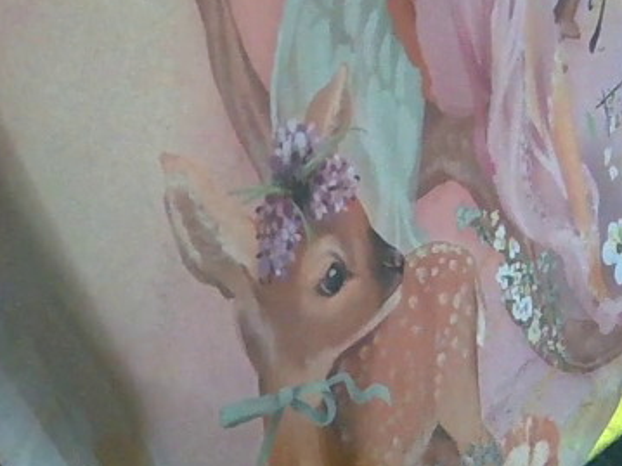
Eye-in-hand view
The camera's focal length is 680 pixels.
In this picture, how far from the camera is the point at (492, 239)? (Unit: metres) Digits only.
0.104
i need the depth for the point at (239, 201)
(Unit: metres) Digits only.
0.071
Tell me if the point at (92, 425) is beyond 0.04 meters from the camera.
Yes.
